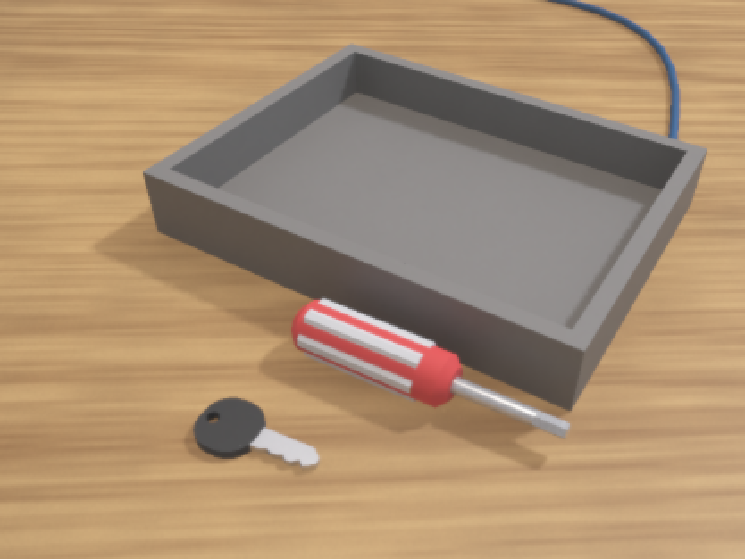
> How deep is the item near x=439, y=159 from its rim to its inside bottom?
Around 2.0 cm
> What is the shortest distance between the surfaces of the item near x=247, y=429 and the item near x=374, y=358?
Around 2.2 cm
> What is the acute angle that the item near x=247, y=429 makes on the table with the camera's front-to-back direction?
Around 61 degrees
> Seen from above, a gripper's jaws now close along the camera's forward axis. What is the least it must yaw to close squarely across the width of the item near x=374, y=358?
Around 31 degrees
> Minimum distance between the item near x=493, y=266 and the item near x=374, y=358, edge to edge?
Around 0.7 cm
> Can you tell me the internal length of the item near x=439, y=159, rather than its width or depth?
Around 15.5 cm
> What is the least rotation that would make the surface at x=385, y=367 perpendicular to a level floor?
Around 37 degrees
